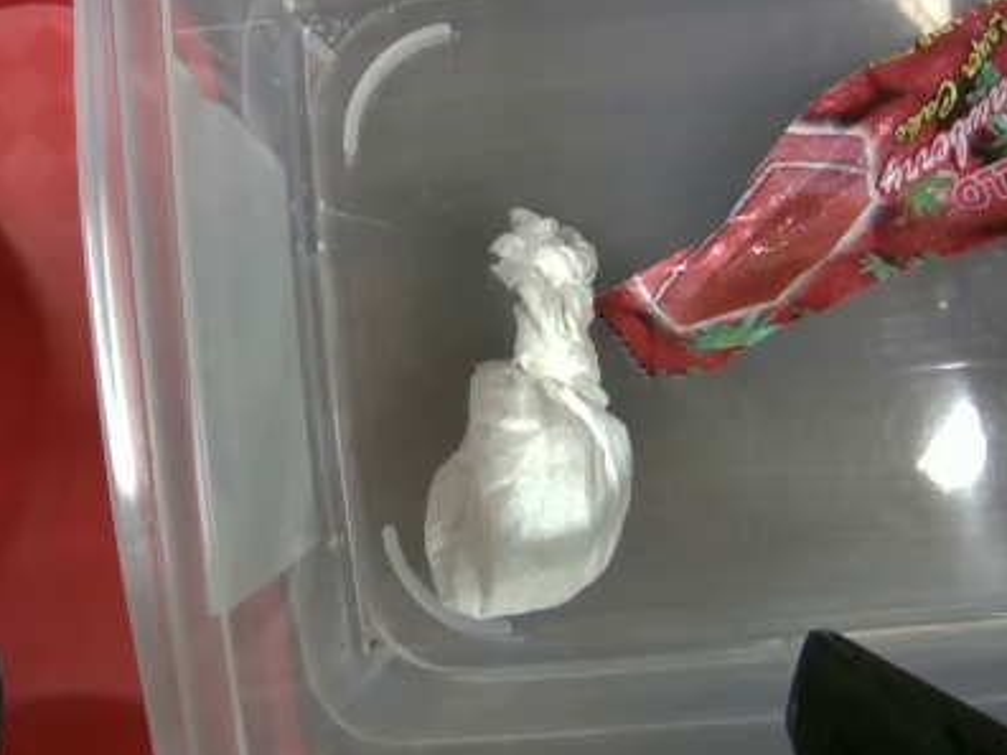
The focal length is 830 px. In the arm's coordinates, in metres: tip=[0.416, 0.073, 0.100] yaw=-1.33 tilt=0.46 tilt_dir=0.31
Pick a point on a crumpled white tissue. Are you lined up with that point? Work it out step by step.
Crumpled white tissue: pixel (535, 484)
Spot straight below the gripper: (409, 522)
Offset right in the picture: about 0.025 m
Offset up in the picture: about 0.014 m
Picture right, in the arm's axes = (cos(yaw), sin(yaw)) = (cos(-1.33), sin(-1.33)) = (0.238, -0.971)
Picture up, in the arm's axes = (-sin(yaw), cos(yaw)) = (0.971, 0.238)
Move = offset right * picture right + offset up * picture up = 0.025 * (0.238, -0.971) + 0.014 * (0.971, 0.238) = (0.020, -0.021) m
Target = tip + move = (0.416, 0.073) + (0.020, -0.021) = (0.436, 0.052) m
Length of the move = sqrt(0.020^2 + (-0.021)^2) = 0.029 m
Lined up (within 0.02 m)? 0.029 >= 0.02, so no
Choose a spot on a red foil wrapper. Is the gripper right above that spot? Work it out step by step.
Red foil wrapper: pixel (886, 153)
Spot straight below the gripper: (409, 522)
Offset right in the picture: about 0.106 m
Offset up in the picture: about 0.086 m
Picture right, in the arm's axes = (cos(yaw), sin(yaw)) = (cos(-1.33), sin(-1.33)) = (0.238, -0.971)
Picture up, in the arm's axes = (-sin(yaw), cos(yaw)) = (0.971, 0.238)
Move = offset right * picture right + offset up * picture up = 0.106 * (0.238, -0.971) + 0.086 * (0.971, 0.238) = (0.109, -0.082) m
Target = tip + move = (0.416, 0.073) + (0.109, -0.082) = (0.525, -0.009) m
Length of the move = sqrt(0.109^2 + (-0.082)^2) = 0.136 m
Lined up (within 0.02 m)? 0.136 >= 0.02, so no
